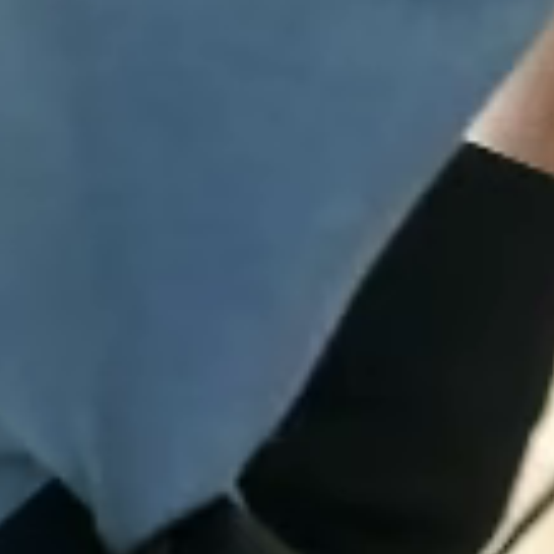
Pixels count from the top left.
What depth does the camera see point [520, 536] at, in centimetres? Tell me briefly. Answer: That's 57.1cm.
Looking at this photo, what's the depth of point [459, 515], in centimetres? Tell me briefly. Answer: Around 55.4cm.
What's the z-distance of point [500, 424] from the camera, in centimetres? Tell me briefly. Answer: It's 55.6cm away.
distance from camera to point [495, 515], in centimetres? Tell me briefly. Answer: Depth: 55.8cm.
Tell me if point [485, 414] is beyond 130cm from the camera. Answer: nope
